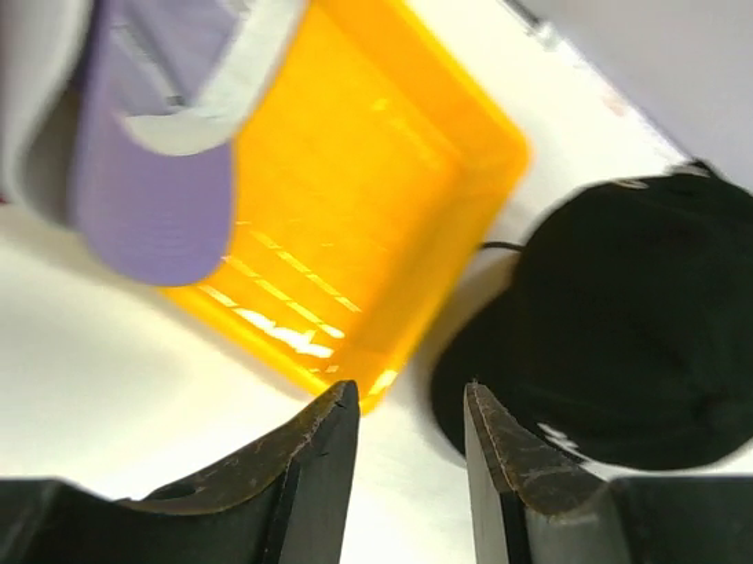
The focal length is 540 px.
Query: Which gripper side, right or left, should face away from the black cap located at (x=662, y=330) for a sideways push, as the camera sees it?
Result: left
Query: To keep the black cap located at (x=662, y=330) in view, which half of the photo should you cover, the left or right?
Result: left
